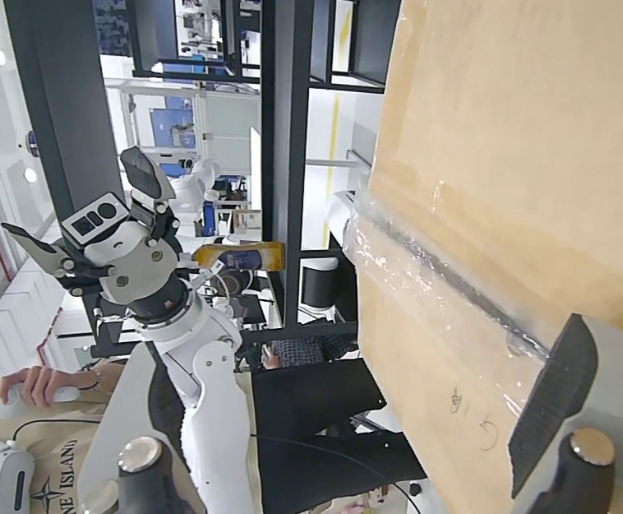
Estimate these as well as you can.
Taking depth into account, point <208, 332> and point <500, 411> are 378 mm apart.
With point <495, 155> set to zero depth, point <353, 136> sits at 2049 mm.
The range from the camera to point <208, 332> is 465 mm.
